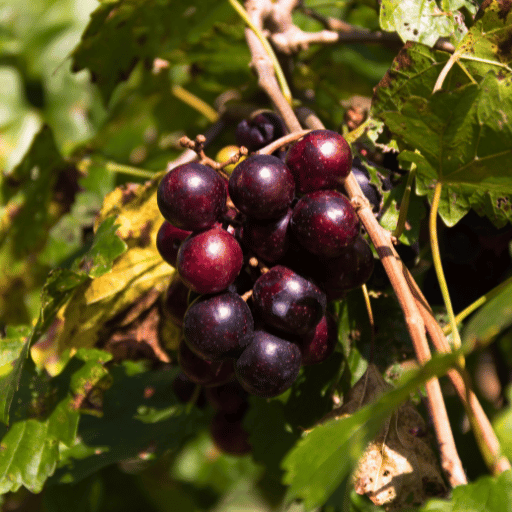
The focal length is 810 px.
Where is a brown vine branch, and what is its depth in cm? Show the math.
Position in the image: (409, 316)
Opposite edges: (304, 109), (466, 481)
Size in the image = sqrt((466 - 304)^2 + (481 - 109)^2) = 406 px
True size: about 11.1 cm
Depth = focal length * true size / size in the image = 810 * 11.1 / 406 = 22.1 cm
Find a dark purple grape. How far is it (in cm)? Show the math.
Position in the image: (288, 301)
Opposite edges: (254, 283), (320, 318)
Size in the image = sqrt((320 - 254)^2 + (318 - 283)^2) = 75 px
True size: about 2.2 cm
Depth = focal length * true size / size in the image = 810 * 2.2 / 75 = 23.8 cm
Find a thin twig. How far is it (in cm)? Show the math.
Position in the image: (356, 34)
Opposite edges: (272, 40), (454, 48)
Size in the image = sqrt((454 - 272)^2 + (48 - 40)^2) = 182 px
True size: about 7.5 cm
Depth = focal length * true size / size in the image = 810 * 7.5 / 182 = 33.4 cm
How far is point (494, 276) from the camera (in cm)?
30.3
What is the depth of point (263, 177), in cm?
23.1
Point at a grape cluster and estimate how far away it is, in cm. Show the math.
Position in the image: (259, 265)
Opposite edges: (217, 442), (280, 133)
Size in the image = sqrt((280 - 217)^2 + (442 - 133)^2) = 315 px
True size: about 9.3 cm
Depth = focal length * true size / size in the image = 810 * 9.3 / 315 = 23.9 cm
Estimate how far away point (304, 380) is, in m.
0.290
